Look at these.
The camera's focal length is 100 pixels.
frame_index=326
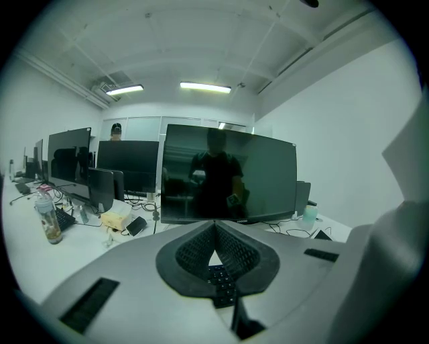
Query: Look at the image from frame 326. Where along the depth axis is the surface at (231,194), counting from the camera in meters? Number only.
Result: 0.38
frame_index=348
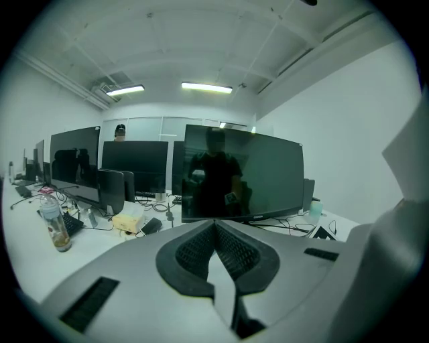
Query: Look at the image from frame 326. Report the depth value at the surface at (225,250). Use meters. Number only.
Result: 0.08
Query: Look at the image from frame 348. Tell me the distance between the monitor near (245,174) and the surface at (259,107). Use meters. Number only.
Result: 3.71
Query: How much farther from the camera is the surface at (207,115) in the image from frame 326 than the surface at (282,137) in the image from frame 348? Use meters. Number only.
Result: 0.86
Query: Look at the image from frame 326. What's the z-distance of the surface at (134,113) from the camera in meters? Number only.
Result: 2.54
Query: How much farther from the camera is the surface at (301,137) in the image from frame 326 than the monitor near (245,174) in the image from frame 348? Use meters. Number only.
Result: 1.11
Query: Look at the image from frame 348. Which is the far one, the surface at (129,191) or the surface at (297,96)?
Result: surface at (297,96)
